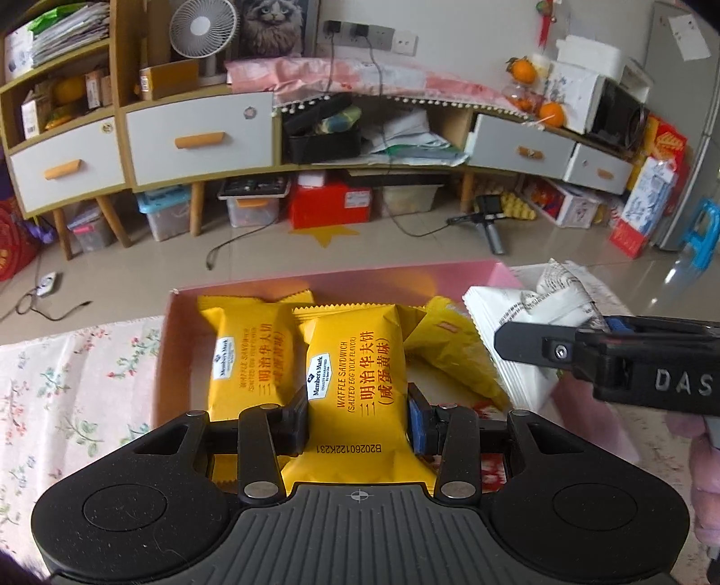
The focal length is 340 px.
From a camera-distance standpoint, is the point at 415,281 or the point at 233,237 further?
the point at 233,237

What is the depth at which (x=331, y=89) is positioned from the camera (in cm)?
67.5

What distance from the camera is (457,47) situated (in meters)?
0.871

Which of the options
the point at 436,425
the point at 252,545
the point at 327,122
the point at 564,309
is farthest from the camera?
the point at 327,122

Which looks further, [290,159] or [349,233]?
[349,233]

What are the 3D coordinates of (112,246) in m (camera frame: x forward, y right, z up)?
(0.799, -0.754, 0.195)

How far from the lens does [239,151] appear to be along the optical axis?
0.715 m

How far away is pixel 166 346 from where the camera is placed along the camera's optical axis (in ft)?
0.533

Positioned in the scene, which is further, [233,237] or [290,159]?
[233,237]

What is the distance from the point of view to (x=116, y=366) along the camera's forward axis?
0.641ft

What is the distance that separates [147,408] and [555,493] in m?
0.220

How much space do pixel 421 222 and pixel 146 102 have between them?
855 mm

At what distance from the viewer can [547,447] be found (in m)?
0.079

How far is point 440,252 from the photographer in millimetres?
923

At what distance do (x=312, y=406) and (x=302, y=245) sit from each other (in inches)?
31.62

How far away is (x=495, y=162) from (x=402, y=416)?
1025mm

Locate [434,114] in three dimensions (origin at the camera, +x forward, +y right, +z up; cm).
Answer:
(91.3, 23.0, 61.7)

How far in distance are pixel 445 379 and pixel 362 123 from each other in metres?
0.815

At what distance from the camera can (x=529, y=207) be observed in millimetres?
1259

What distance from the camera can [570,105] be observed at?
2.948 ft

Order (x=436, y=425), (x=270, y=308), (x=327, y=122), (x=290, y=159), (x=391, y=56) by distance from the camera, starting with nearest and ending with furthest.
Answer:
(x=436, y=425), (x=270, y=308), (x=327, y=122), (x=290, y=159), (x=391, y=56)

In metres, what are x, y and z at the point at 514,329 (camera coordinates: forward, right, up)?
(0.146, 0.072, -0.009)

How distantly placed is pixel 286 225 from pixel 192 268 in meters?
0.304
